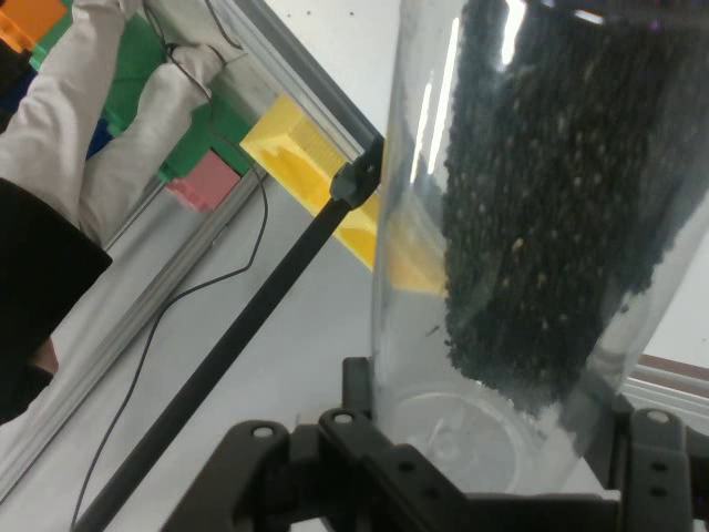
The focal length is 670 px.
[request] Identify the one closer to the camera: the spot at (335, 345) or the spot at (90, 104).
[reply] spot at (335, 345)
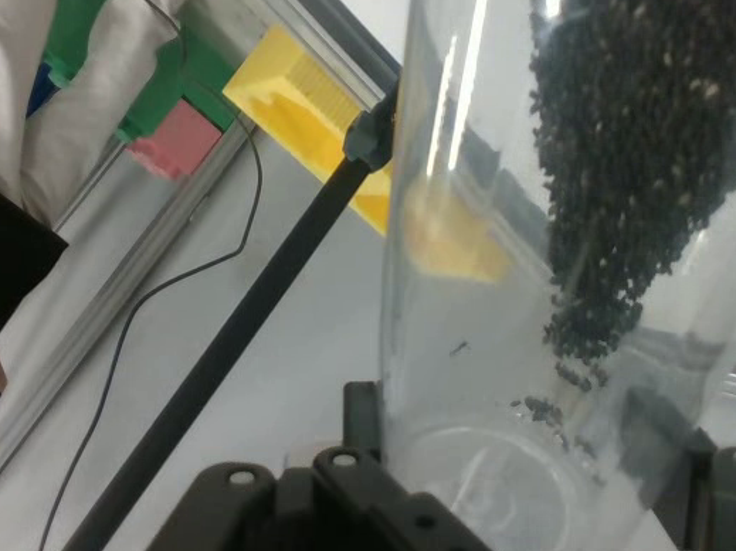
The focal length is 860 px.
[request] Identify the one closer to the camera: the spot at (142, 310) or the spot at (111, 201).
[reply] spot at (142, 310)
